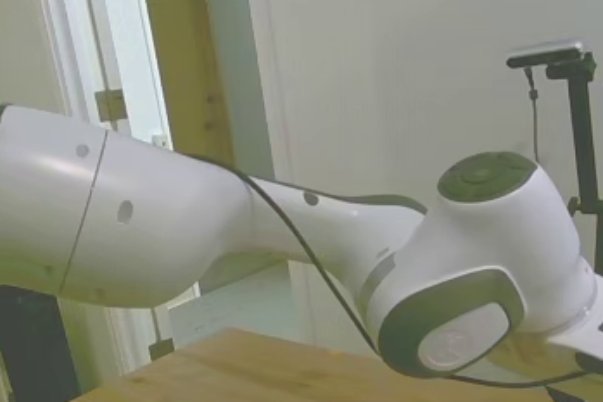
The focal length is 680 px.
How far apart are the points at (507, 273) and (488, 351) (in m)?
0.06
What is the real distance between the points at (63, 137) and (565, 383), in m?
0.46
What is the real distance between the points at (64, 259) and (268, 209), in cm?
18.2
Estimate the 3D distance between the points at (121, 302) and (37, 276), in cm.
5.0
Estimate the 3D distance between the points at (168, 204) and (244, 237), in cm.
13.6
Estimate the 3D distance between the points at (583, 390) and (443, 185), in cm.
24.1
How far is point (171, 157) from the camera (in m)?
0.42
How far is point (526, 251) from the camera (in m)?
0.47
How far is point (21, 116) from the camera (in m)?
0.39
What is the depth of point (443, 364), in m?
0.49
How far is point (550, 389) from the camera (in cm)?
64.8
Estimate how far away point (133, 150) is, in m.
0.40
